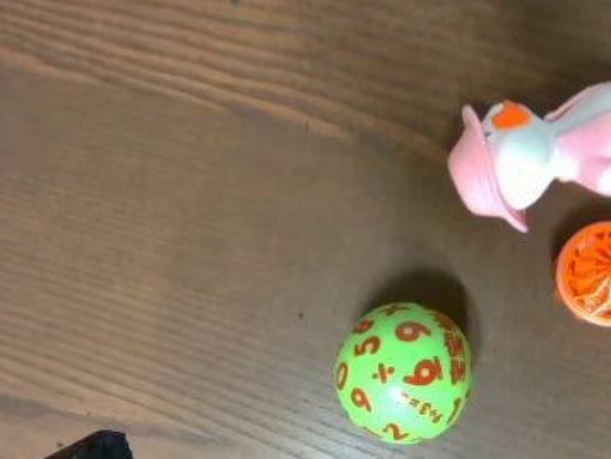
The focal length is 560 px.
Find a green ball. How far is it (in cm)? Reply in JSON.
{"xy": [404, 370], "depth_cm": 23.8}
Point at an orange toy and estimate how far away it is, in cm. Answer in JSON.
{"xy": [610, 268], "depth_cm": 27.4}
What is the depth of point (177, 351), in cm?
31.6
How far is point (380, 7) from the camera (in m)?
0.322
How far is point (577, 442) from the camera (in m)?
0.294
